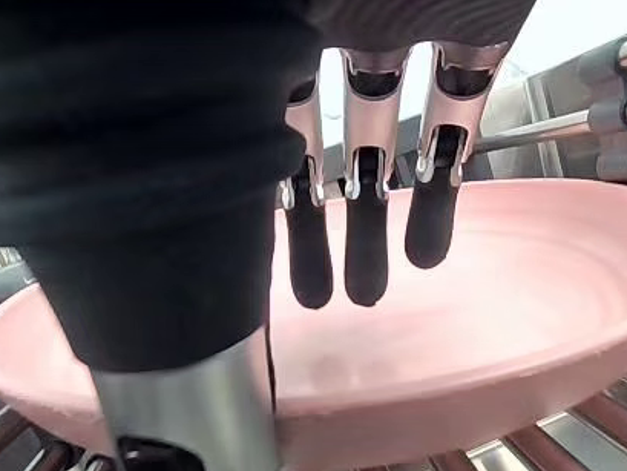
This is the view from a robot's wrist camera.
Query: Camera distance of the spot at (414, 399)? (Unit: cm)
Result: around 6.5 centimeters
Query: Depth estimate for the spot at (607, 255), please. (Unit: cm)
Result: around 15.9 centimeters
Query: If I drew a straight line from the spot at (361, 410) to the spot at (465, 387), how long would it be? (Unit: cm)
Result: around 1.5 centimeters
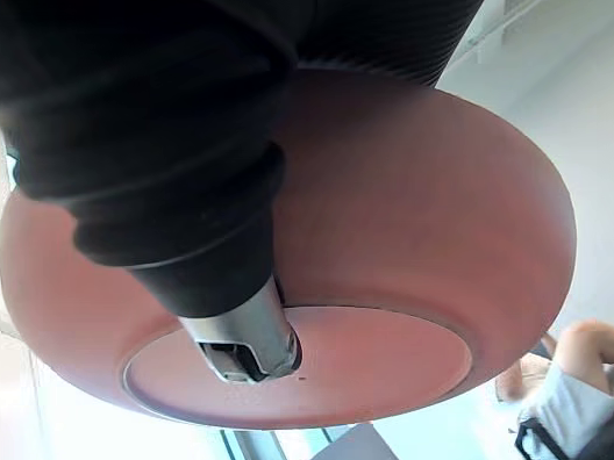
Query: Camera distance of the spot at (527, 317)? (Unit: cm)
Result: around 12.0 centimeters
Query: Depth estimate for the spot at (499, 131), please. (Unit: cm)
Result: around 10.1 centimeters
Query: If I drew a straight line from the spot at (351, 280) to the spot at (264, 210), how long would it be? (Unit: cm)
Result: around 3.7 centimeters
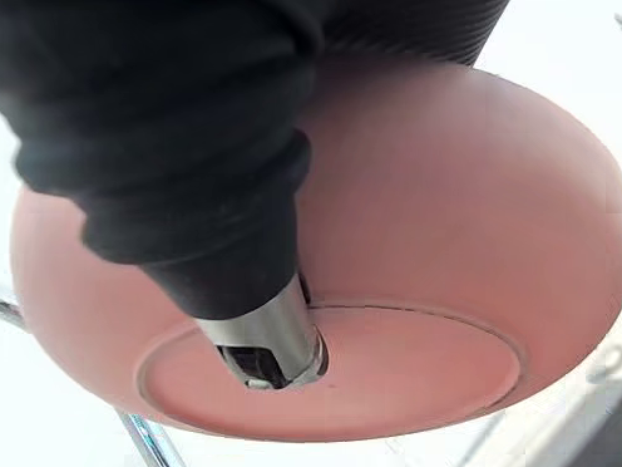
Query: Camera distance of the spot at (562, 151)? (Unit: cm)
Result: around 9.1 centimeters
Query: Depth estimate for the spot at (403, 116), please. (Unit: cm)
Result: around 8.4 centimeters
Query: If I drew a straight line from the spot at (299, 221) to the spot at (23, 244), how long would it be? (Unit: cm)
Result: around 7.7 centimeters
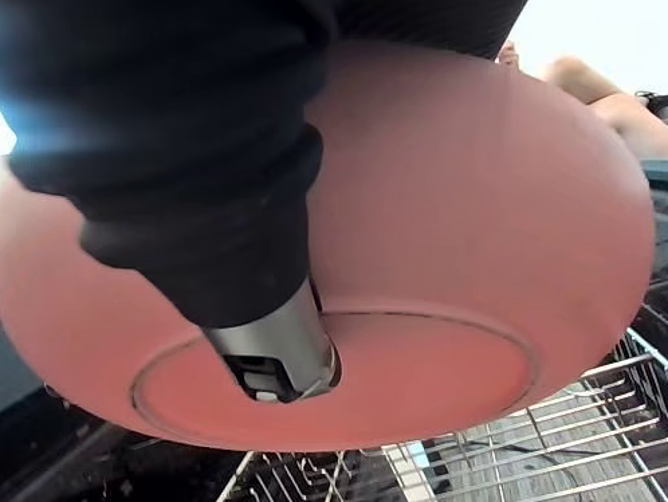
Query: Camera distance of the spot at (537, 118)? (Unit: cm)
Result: around 8.7 centimeters
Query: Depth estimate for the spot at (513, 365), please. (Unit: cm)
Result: around 12.6 centimeters
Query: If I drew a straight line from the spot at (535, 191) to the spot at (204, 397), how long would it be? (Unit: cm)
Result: around 11.4 centimeters
